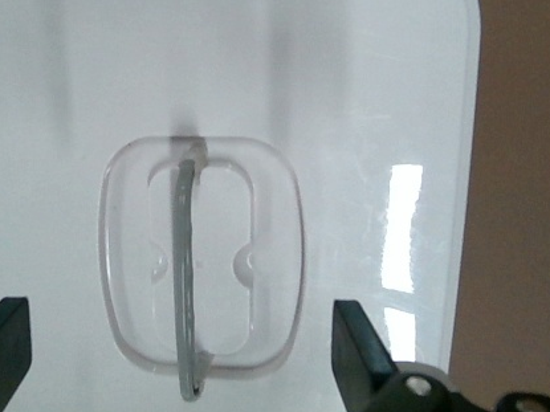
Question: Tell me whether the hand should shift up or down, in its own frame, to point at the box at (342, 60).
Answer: Up.

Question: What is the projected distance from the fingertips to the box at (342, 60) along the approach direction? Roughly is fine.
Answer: 6 cm.

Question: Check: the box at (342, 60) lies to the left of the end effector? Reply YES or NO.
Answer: NO.

